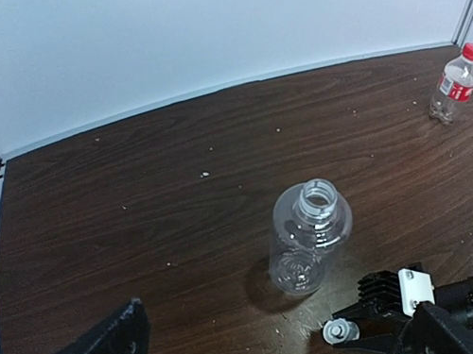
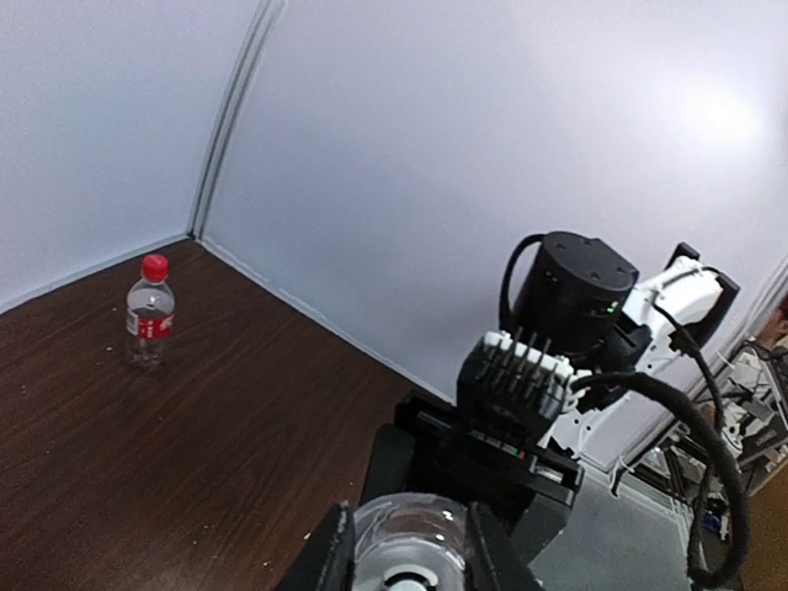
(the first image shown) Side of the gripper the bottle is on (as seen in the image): right
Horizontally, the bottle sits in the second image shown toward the left.
